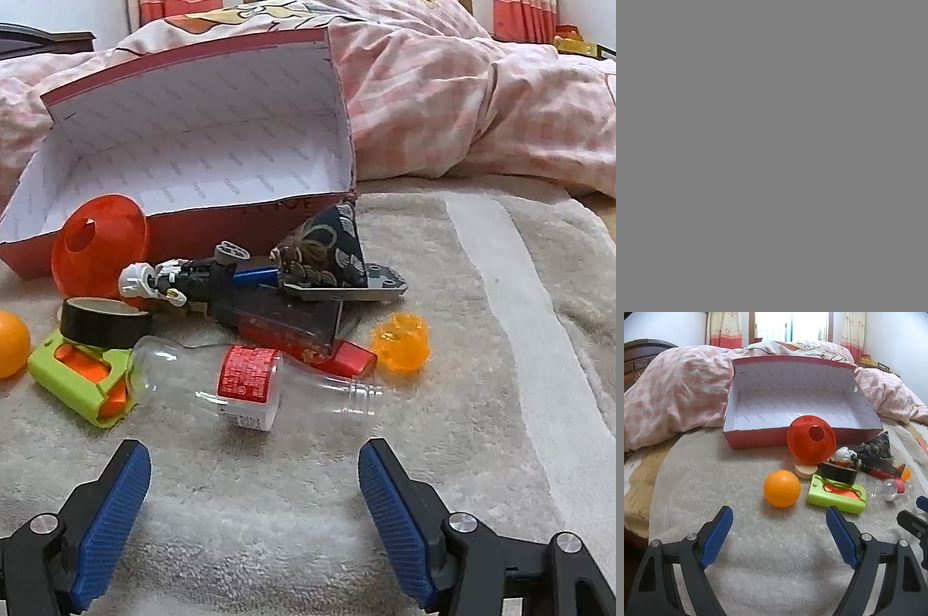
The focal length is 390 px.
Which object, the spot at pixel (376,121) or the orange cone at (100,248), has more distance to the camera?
The spot at pixel (376,121)

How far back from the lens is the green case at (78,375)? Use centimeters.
15.6 cm

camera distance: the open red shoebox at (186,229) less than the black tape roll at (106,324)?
No

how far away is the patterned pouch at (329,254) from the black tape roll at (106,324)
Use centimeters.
11.1 cm

